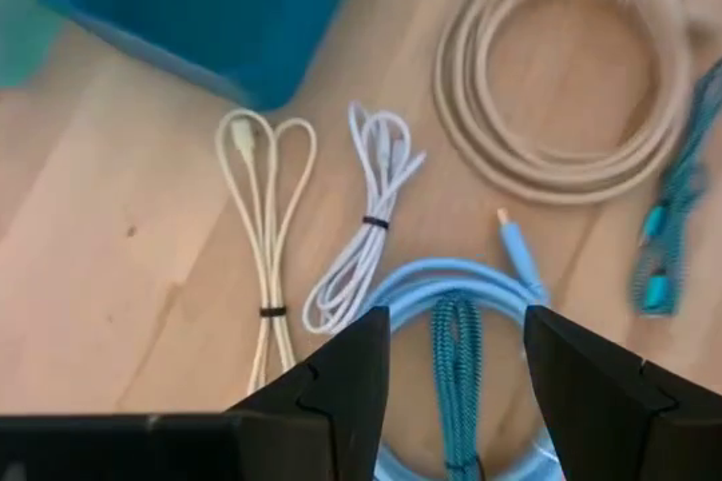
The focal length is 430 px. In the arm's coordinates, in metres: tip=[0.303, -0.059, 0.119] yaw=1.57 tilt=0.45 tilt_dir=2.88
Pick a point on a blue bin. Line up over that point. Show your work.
Blue bin: pixel (169, 31)
Spot straight below the gripper: (409, 301)
Error right in the picture ≈ -0.121 m
Error up in the picture ≈ 0.135 m
Picture right, in the arm's axes = (cos(yaw), sin(yaw)) = (cos(1.57), sin(1.57)) = (0.001, 1.000)
Picture up, in the arm's axes = (-sin(yaw), cos(yaw)) = (-1.000, 0.001)
Move = error right × picture right + error up × picture up = -0.121 × (0.001, 1.000) + 0.135 × (-1.000, 0.001) = (-0.135, -0.121) m
Target = tip + move = (0.303, -0.059) + (-0.135, -0.121) = (0.168, -0.180) m
Length of the move = √((-0.135)² + (-0.121)²) = 0.181 m
Lined up before the move (within 0.02 m)? 0.181 ≥ 0.02, so no
